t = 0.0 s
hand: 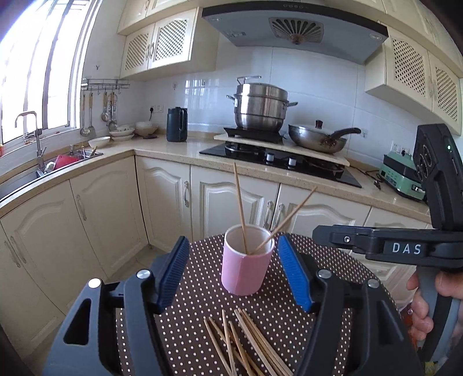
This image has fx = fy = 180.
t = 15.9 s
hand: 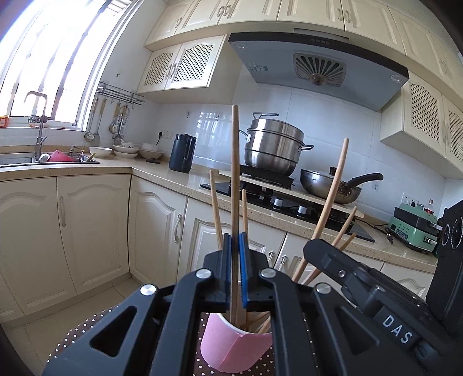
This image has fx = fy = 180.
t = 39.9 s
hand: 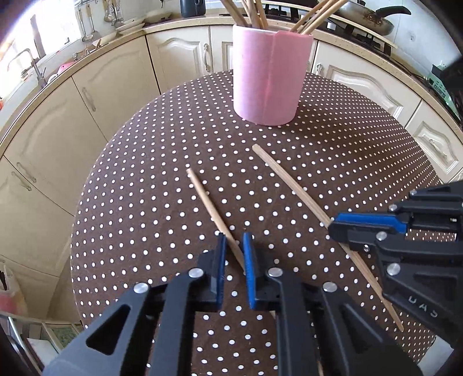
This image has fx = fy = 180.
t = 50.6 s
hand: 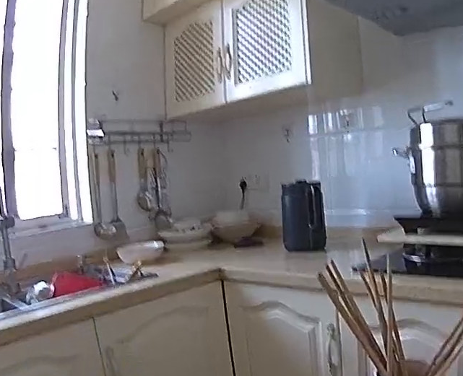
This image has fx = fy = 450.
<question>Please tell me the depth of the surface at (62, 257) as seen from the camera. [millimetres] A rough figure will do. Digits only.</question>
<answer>1546</answer>
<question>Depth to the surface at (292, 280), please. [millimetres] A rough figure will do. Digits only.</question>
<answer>1118</answer>
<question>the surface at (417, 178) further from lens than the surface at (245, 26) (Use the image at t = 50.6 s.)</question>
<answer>no</answer>
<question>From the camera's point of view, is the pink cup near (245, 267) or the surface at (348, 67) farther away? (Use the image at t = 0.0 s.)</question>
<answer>surface at (348, 67)</answer>
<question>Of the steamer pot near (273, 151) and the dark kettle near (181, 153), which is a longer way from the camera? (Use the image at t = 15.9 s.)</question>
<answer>dark kettle</answer>
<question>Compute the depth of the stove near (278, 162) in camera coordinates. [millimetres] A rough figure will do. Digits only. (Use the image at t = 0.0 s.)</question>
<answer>792</answer>
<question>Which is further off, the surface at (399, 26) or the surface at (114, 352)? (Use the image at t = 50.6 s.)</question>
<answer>surface at (399, 26)</answer>
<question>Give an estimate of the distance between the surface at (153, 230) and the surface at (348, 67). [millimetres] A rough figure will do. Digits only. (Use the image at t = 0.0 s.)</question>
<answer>1734</answer>
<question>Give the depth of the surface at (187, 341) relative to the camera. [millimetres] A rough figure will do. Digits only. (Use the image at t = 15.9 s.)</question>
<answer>40</answer>
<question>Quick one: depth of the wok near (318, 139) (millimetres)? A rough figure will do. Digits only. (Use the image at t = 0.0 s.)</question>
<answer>707</answer>
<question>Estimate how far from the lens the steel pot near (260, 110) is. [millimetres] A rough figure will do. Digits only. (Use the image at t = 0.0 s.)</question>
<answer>770</answer>
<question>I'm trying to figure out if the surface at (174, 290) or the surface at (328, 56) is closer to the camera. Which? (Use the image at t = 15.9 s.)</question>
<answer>surface at (174, 290)</answer>
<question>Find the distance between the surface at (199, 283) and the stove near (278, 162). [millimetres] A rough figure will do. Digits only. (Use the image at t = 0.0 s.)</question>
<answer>639</answer>
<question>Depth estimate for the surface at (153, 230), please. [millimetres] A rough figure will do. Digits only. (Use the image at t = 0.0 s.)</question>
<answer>1097</answer>
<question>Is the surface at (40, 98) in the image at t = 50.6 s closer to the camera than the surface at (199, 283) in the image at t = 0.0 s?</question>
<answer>no</answer>
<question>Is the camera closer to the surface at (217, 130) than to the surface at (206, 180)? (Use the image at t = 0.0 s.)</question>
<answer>no</answer>
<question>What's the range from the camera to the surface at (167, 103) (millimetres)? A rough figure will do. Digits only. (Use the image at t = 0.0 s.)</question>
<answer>1314</answer>
